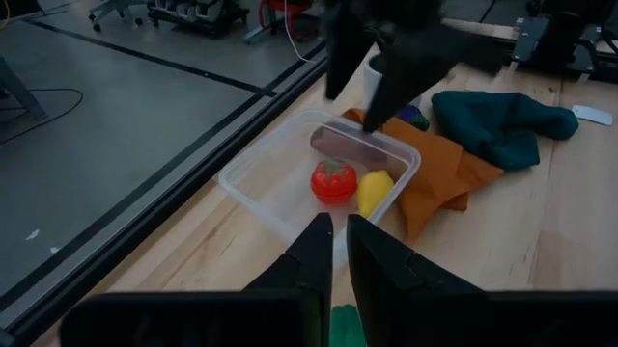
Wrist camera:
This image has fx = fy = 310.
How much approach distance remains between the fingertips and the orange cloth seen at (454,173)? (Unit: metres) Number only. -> 0.228
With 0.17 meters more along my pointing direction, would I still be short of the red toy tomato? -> yes
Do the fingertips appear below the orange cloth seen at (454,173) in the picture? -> yes
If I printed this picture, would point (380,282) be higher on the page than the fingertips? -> no
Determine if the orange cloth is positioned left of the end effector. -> no
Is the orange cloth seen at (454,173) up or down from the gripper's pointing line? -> down
